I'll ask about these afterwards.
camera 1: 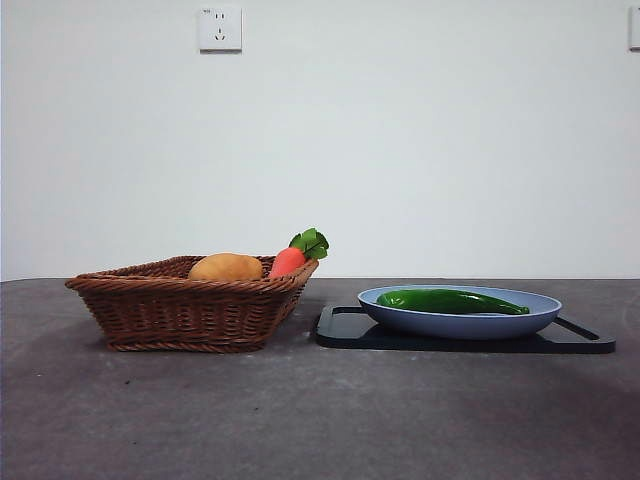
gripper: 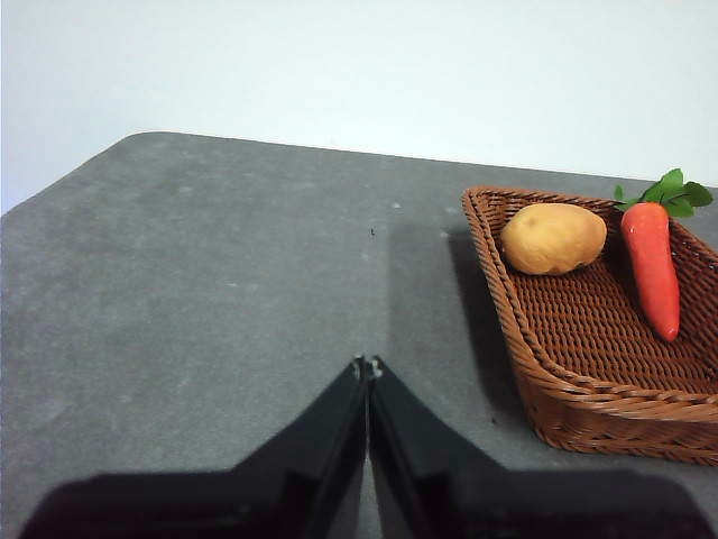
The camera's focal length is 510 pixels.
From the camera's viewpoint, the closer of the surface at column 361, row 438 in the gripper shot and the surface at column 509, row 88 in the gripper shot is the surface at column 361, row 438 in the gripper shot.
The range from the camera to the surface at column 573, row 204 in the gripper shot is 44.8 cm.
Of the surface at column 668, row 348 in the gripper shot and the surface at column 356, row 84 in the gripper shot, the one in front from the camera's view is the surface at column 668, row 348 in the gripper shot.
